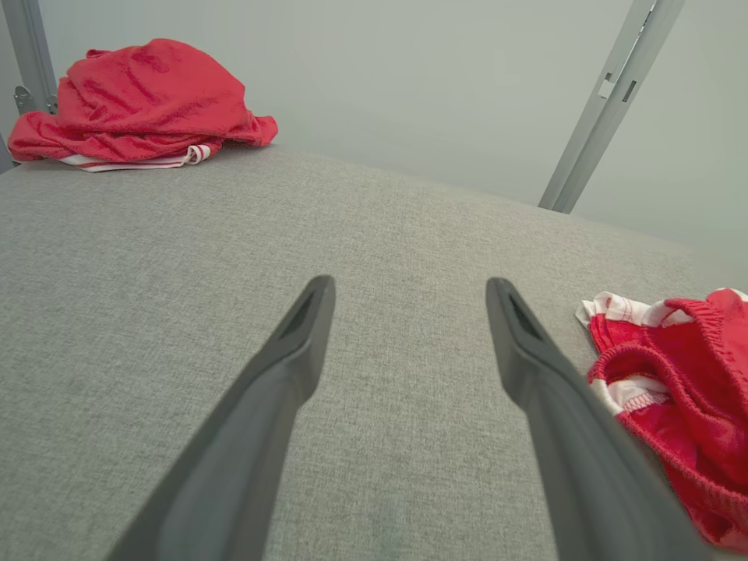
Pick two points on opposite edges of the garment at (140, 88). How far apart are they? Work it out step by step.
True size ≈ 10.6 cm
Edge pixels: (138, 46), (144, 167)
Apparent size = √((144 - 138)² + (167 - 46)²) = 121 px
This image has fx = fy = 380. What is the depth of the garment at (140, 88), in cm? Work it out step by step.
Distance = focal length × true size / apparent size = 380 × 10.6 / 121 = 33.3 cm
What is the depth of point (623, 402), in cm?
20.3
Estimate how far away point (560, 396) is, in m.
0.071
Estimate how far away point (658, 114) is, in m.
0.646
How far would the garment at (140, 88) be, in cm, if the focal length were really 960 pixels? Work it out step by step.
Distance = focal length × true size / apparent size = 960 × 10.6 / 121 = 84.1 cm
